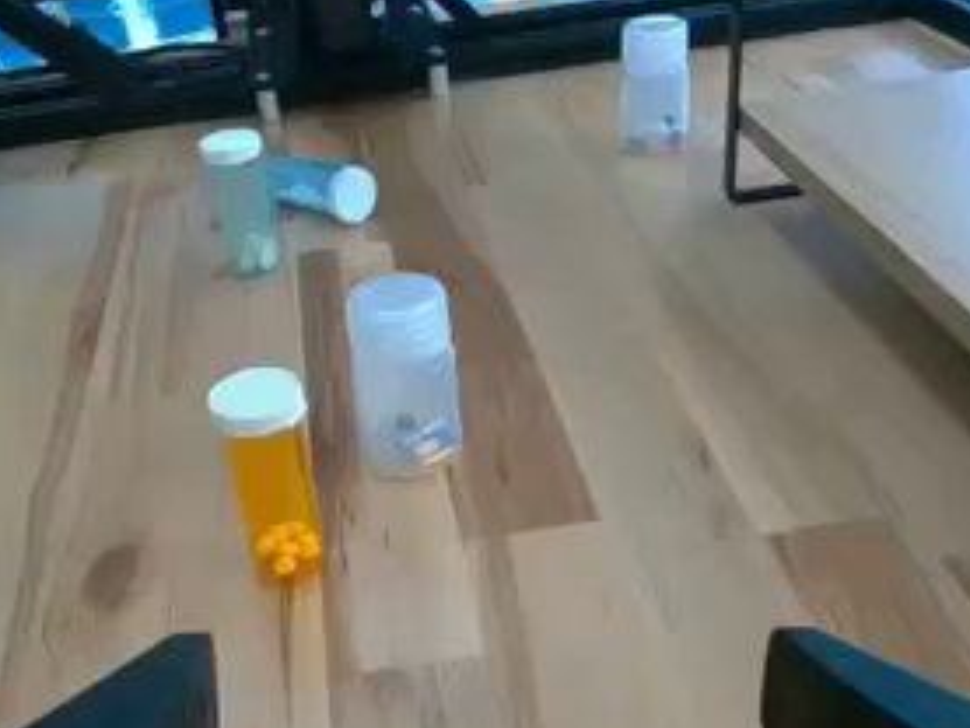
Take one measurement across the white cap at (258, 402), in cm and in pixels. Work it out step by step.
True size ≈ 2.7 cm
Endpoints: (208, 402), (306, 402)
Size in the image = 306 - 208 = 98 px
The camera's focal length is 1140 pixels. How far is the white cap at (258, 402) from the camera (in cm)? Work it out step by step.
Depth = focal length * true size / size in the image = 1140 * 2.7 / 98 = 31.4 cm
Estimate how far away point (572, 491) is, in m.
0.37
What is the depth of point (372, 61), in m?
0.71
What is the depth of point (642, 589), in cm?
32.6
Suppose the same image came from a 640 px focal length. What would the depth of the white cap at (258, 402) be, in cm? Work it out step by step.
Depth = focal length * true size / size in the image = 640 * 2.7 / 98 = 17.6 cm
